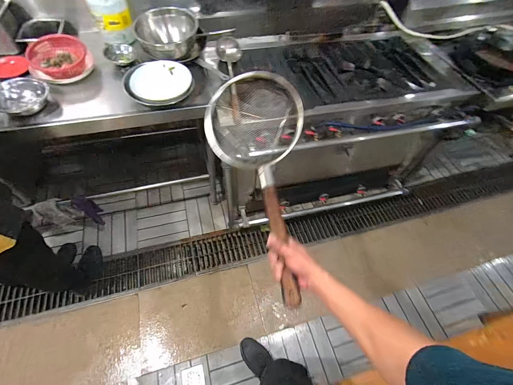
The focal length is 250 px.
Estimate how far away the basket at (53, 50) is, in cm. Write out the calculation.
Opposite edges: (24, 53), (88, 53)
Real span ≈ 24.7 cm
Span in pixels = 88 − 24 = 64 px
Distance = focal length × real span ÷ span in pixels = 250 × 24.7 ÷ 64 = 96.5 cm
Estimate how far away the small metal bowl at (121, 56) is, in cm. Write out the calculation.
Opposite edges: (103, 53), (135, 53)
Real span ≈ 13.5 cm
Span in pixels = 135 − 103 = 32 px
Distance = focal length × real span ÷ span in pixels = 250 × 13.5 ÷ 32 = 105.5 cm
